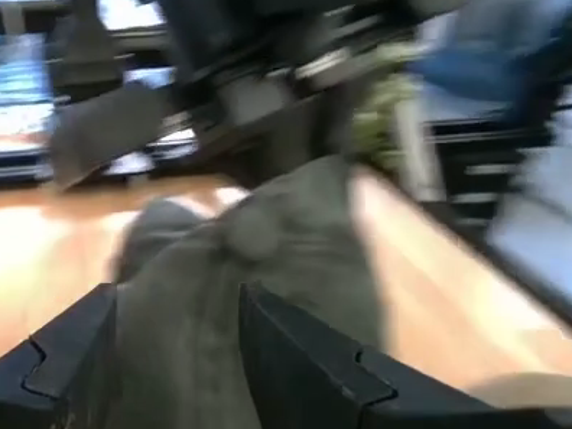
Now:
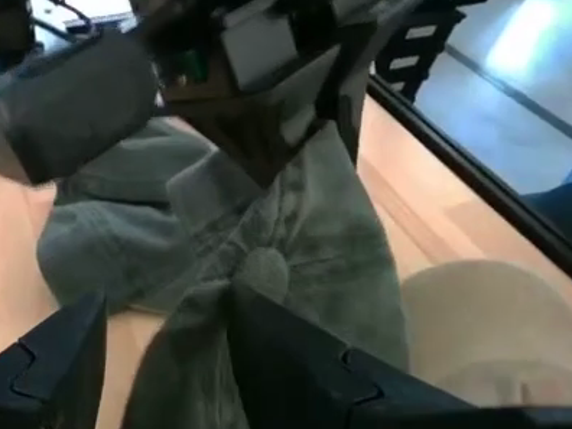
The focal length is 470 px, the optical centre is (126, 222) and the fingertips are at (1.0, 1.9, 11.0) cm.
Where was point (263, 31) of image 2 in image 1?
[251, 85]
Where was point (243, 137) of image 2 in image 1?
[253, 169]
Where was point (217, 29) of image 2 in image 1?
[218, 85]
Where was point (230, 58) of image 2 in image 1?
[227, 104]
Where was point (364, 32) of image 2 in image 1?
[338, 89]
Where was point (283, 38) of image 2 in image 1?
[272, 93]
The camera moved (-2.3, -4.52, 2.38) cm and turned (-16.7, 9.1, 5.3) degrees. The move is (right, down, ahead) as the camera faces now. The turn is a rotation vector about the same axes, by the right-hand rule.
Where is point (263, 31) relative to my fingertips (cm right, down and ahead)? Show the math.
Match in image 1: (251, 85)
Lens distortion: small
Corrected for the turn = (251, 85) rotated by (16.7, -9.1, -5.3) degrees = (164, -85)
Parallax in y = -85 - 31 = -116 px
Pixels from centre = -85 - 222 = -307 px
Depth = (focal length · move down - pixels from centre · move ahead) / parallax = (470 · (-4.52) - (-307) · 2.38) / (-116) = (-2124.4 - (-730.66)) / (-116) = -1393.74 / (-116) = 12.0 cm
Right of the camera = (x - centre x) · depth / focal length = (263 - 126) · 12.0 / 470 = 3.5 cm
Down from the camera = (y - centre y) · depth / focal length = (31 - 222) · 12.0 / 470 = -4.9 cm
From the fingertips = (right, down, depth) - fingertips = (3.5, -4.9, 12.0) - (1.0, 1.9, 11.0) = (2.5, -6.8, 1.0) cm
Between the fingers? no
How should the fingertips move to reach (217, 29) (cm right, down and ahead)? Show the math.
Match in image 1: (218, 85)
Lens distortion: small
Corrected for the turn = (218, 85) rotated by (16.7, -9.1, -5.3) degrees = (128, -84)
Parallax in y = -84 - 29 = -113 px
Pixels from centre = -84 - 222 = -306 px
Depth = (focal length · move down - pixels from centre · move ahead) / parallax = (470 · (-4.52) - (-306) · 2.38) / (-113) = (-2124.4 - (-728.28)) / (-113) = -1396.12 / (-113) = 12.4 cm
Right of the camera = (x - centre x) · depth / focal length = (217 - 126) · 12.4 / 470 = 2.4 cm
Down from the camera = (y - centre y) · depth / focal length = (29 - 222) · 12.4 / 470 = -5.1 cm
From the fingertips = (right, down, depth) - fingertips = (2.4, -5.1, 12.4) - (1.0, 1.9, 11.0) = (1.4, -7.0, 1.4) cm
Between the fingers? no
